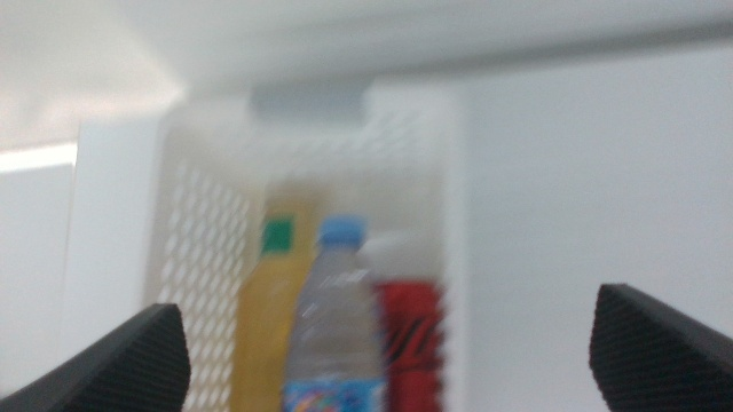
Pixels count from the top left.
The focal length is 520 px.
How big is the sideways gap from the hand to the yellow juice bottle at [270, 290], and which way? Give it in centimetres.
Roughly 7.2 cm left.
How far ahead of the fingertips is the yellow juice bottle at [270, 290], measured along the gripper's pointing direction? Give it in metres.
About 0.222 m along the axis.
